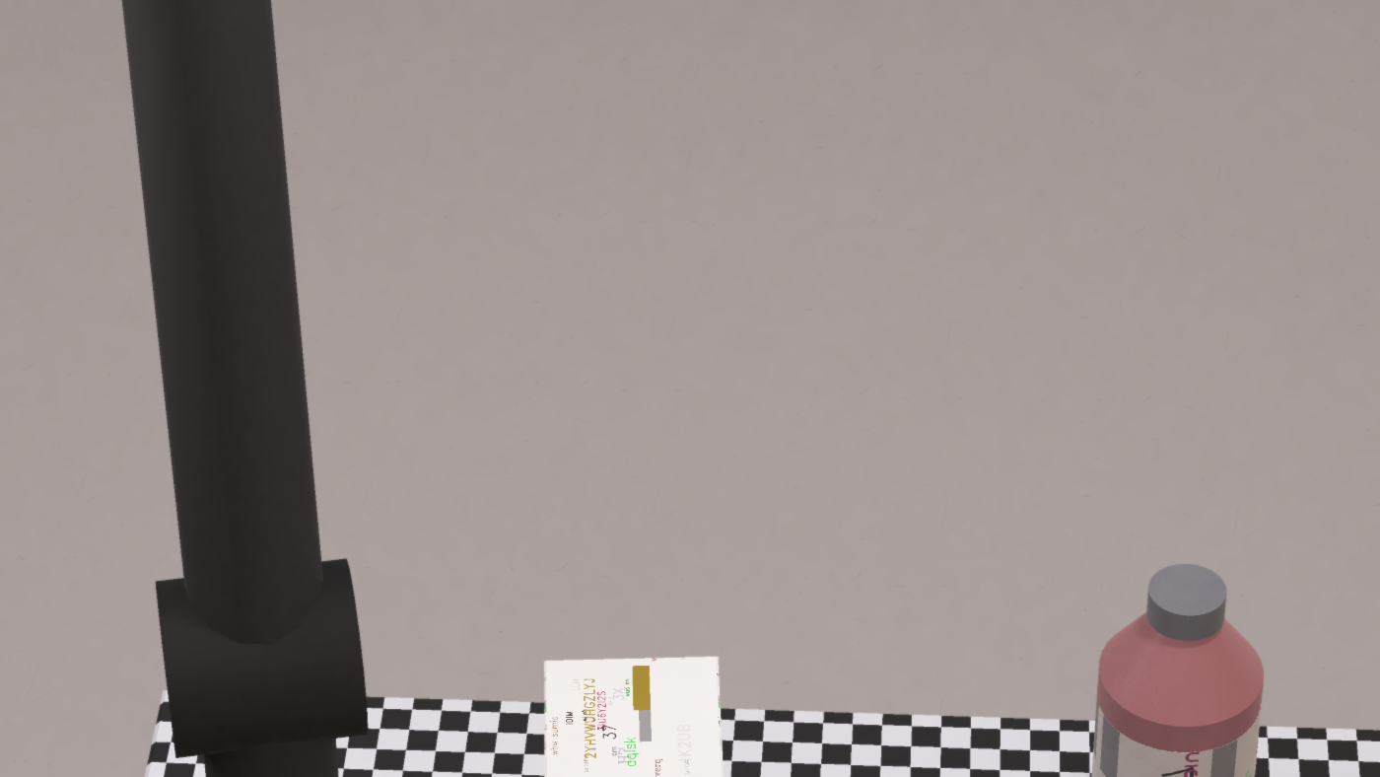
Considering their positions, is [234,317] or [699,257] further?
[699,257]

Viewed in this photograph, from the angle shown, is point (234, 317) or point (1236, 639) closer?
point (234, 317)

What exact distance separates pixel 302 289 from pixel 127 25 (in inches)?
66.13

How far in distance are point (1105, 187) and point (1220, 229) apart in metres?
0.093

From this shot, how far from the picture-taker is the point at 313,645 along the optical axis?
5.462ft

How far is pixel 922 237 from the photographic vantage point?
327.7 cm

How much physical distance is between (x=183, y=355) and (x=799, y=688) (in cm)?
134.3

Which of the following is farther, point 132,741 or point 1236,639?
point 132,741

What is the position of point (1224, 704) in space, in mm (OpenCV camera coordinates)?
(206, 121, 1782)

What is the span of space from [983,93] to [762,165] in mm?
185

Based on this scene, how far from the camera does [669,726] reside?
5.310ft

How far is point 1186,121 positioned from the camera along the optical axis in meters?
3.382

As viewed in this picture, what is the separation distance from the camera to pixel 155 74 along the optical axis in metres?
1.556

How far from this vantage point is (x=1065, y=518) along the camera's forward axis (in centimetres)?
303.9

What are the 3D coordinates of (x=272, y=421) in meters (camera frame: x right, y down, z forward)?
(-0.146, 0.012, 1.623)

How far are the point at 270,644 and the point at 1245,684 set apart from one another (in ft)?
1.268

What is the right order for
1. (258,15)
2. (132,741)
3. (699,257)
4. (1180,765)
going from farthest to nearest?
(699,257) → (132,741) → (1180,765) → (258,15)

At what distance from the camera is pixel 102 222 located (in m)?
3.299

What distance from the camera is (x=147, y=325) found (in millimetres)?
3206

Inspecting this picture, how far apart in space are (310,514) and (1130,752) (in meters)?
0.351

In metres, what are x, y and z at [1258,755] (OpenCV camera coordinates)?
(0.233, 0.151, 1.905)

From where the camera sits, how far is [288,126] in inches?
133.36

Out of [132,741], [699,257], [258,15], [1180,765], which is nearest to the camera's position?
[258,15]
